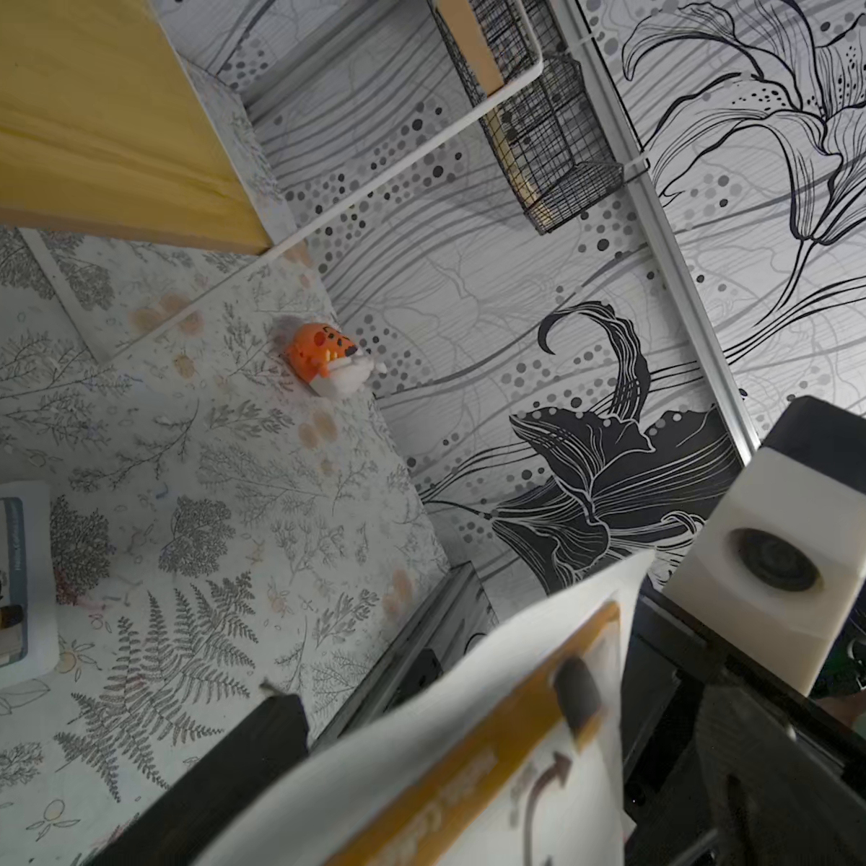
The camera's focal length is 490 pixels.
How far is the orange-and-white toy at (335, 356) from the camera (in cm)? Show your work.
Real size ≈ 7.1 cm
Edges: (310, 387), (351, 338)
Size in the image = √((351 − 310)² + (387 − 338)²) = 64 px
Depth = focal length × real size / size in the image = 490 × 7.1 / 64 = 54.4 cm
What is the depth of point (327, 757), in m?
0.058
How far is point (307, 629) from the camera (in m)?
0.442
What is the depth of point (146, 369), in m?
0.392
